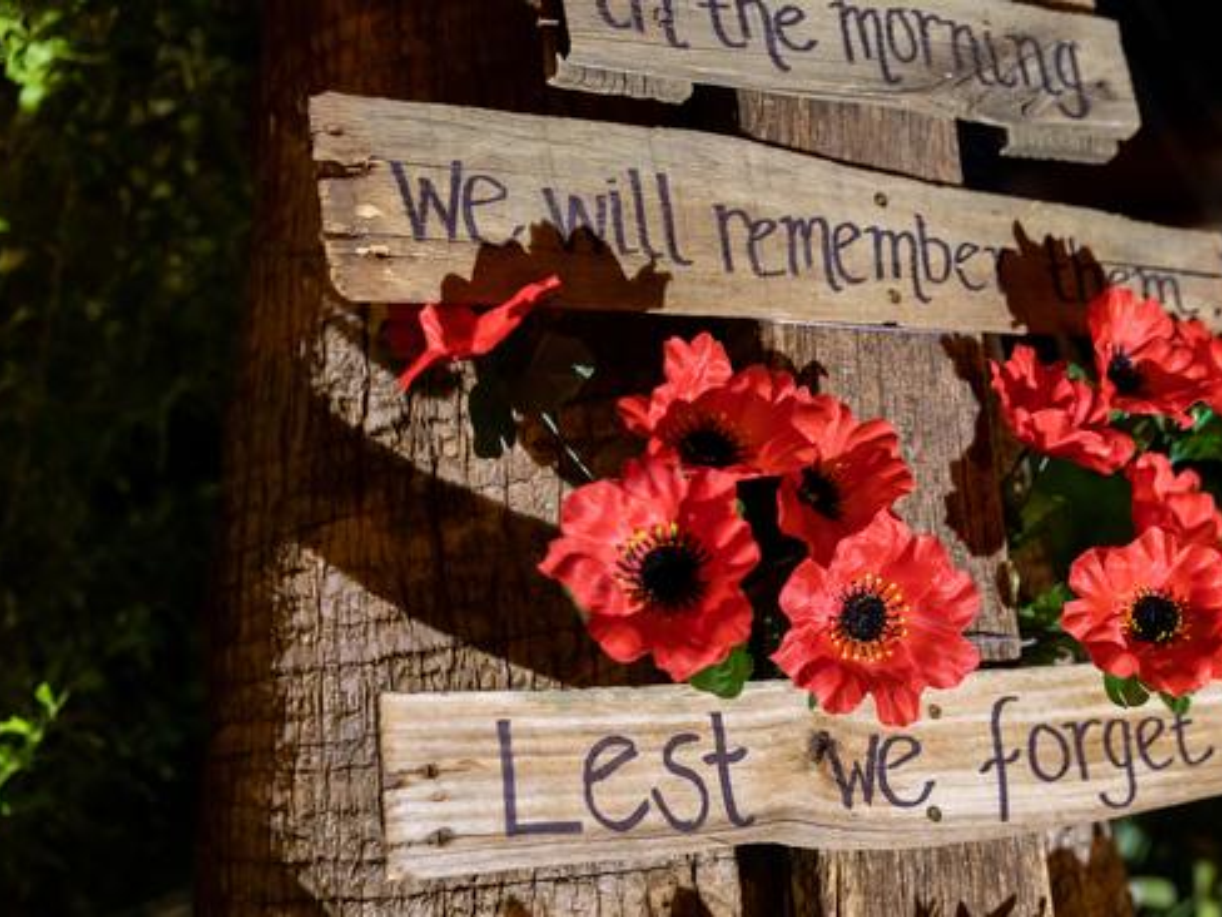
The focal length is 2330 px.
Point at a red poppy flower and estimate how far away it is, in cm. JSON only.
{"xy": [657, 564], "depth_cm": 100.6}
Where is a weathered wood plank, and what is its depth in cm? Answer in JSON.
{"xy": [724, 231], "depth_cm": 110.0}
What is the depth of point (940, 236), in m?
1.164
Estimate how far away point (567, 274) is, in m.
1.065
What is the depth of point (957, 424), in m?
1.167
